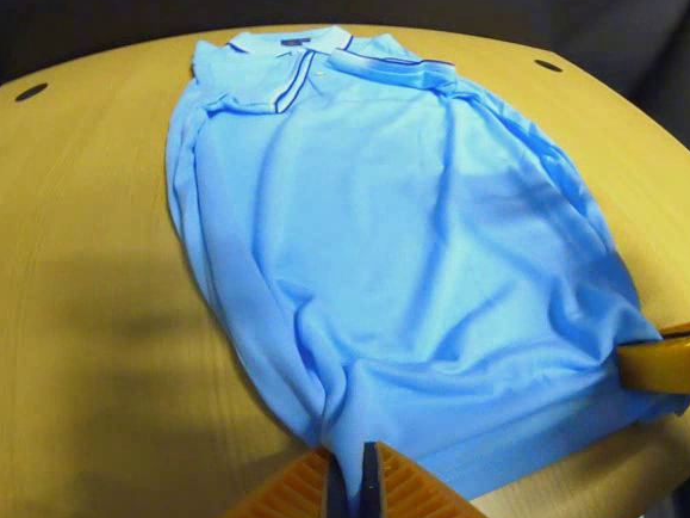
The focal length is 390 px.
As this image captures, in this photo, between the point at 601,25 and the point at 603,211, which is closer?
the point at 603,211

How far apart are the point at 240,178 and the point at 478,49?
0.535m

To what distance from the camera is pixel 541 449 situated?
132mm

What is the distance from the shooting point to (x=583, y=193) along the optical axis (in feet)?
0.798

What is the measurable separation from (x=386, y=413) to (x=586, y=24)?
36.15 inches

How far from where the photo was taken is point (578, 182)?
25.3 cm

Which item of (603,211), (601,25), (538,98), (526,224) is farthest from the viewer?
(601,25)

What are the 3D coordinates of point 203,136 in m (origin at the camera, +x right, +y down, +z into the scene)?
(-0.106, -0.103, 0.260)

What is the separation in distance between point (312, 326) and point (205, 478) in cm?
8.6

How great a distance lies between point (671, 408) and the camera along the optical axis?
0.130 meters

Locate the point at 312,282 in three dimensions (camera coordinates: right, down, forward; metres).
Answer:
(-0.016, 0.013, 0.185)

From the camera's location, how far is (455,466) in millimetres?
125

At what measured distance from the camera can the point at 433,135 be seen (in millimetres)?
287

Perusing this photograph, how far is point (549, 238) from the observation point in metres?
0.215

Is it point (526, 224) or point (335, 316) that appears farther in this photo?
point (526, 224)

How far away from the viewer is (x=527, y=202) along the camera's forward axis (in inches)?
9.35

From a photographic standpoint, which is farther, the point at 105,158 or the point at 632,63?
the point at 632,63

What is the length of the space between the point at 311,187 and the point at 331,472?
17.8cm

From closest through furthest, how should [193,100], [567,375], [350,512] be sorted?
1. [350,512]
2. [567,375]
3. [193,100]

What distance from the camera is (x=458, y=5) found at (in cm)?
52.3

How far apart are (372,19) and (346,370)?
0.660 m

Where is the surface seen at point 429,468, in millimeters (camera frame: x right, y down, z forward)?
(31, 90, 124)

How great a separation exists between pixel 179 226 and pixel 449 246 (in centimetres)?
14.9
